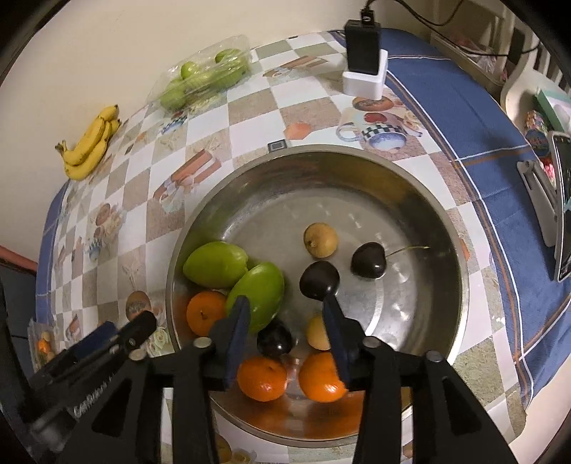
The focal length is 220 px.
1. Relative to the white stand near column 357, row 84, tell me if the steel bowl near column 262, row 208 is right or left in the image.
left
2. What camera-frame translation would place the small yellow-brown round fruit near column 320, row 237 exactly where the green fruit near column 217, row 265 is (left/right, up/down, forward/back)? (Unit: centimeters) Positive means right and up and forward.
[-7.7, -2.1, 0.7]
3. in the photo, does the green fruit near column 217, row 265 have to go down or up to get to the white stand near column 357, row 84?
up
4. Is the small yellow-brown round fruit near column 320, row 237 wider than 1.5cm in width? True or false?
True.
